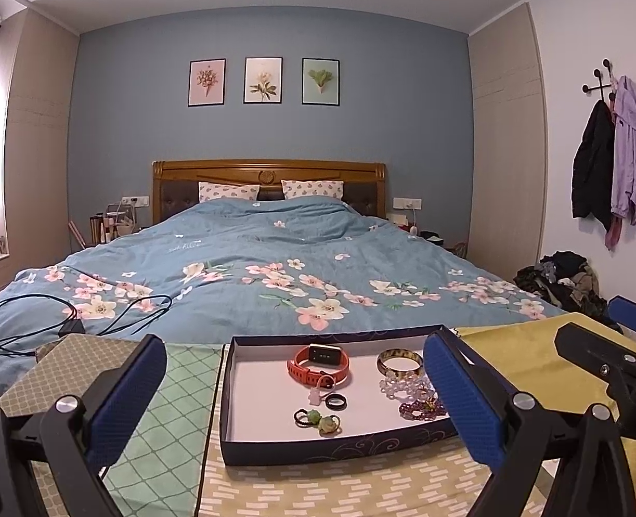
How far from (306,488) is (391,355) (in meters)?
0.239

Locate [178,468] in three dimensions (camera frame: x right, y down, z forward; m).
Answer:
(-0.111, 0.177, 0.206)

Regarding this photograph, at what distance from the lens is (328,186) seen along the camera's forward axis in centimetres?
221.1

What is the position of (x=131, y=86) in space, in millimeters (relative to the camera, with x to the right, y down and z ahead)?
(-1533, -1426, 2048)

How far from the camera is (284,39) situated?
83.55 inches

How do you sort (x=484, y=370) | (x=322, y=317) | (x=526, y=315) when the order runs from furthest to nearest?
(x=526, y=315) → (x=322, y=317) → (x=484, y=370)

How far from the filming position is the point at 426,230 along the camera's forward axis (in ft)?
8.628

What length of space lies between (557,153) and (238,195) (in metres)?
2.184

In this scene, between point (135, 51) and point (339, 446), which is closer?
point (339, 446)

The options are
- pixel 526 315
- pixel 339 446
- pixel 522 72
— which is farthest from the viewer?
pixel 522 72

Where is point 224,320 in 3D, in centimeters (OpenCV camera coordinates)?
(-18.1, 12.2, 60.3)

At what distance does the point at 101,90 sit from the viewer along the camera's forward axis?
2.008m

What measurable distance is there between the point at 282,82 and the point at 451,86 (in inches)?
58.23

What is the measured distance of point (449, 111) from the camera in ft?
7.875

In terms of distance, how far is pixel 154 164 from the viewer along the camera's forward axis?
7.219ft

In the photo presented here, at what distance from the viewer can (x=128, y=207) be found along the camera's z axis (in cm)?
227.0

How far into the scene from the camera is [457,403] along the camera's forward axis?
86mm

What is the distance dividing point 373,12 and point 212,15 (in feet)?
4.478

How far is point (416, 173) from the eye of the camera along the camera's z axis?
250.1 centimetres

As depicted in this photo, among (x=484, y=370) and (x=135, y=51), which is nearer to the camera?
(x=484, y=370)

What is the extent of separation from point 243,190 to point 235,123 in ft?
1.868

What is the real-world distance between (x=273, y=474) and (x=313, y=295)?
0.563 meters

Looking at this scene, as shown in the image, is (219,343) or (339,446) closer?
(339,446)
